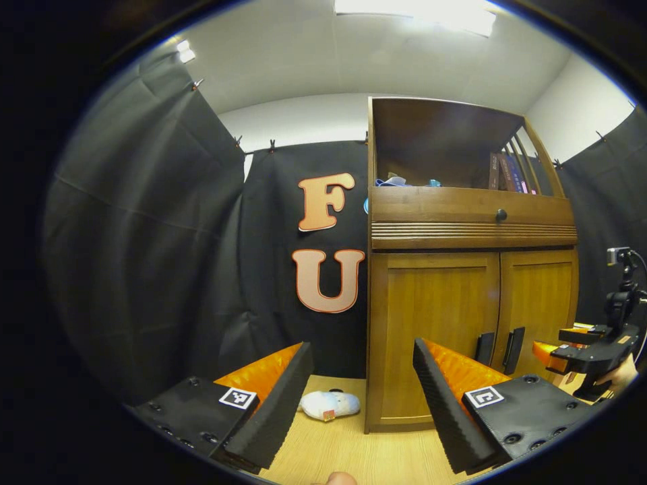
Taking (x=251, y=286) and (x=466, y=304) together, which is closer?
(x=466, y=304)

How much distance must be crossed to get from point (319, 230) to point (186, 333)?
75.9 cm

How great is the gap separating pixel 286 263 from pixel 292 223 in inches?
8.76

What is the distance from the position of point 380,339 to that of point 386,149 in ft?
2.752

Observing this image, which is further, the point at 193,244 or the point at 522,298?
the point at 193,244

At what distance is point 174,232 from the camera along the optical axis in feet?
2.045

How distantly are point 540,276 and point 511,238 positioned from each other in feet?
0.490

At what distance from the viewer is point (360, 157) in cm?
105.8

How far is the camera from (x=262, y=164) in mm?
1188

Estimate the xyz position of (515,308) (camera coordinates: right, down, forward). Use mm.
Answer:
(414, 169, 310)

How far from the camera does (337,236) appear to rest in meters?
0.962

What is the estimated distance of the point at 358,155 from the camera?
1.064 meters

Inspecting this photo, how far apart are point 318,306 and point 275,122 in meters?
2.474

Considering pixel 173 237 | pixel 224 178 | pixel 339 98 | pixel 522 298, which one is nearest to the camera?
pixel 522 298

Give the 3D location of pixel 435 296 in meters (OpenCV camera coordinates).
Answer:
(0.216, 0.121, 0.370)

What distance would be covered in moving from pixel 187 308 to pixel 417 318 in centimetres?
73.1

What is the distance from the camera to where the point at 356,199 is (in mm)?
981

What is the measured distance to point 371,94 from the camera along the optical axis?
2.126 meters

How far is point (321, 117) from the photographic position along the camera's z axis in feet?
6.980

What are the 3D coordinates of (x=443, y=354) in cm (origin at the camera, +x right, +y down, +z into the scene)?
(7.2, 8.1, 10.3)

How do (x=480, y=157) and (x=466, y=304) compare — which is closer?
(x=466, y=304)

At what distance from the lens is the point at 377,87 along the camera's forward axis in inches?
80.48

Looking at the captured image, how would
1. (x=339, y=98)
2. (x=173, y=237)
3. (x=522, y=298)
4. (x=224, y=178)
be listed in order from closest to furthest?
(x=522, y=298) < (x=173, y=237) < (x=224, y=178) < (x=339, y=98)
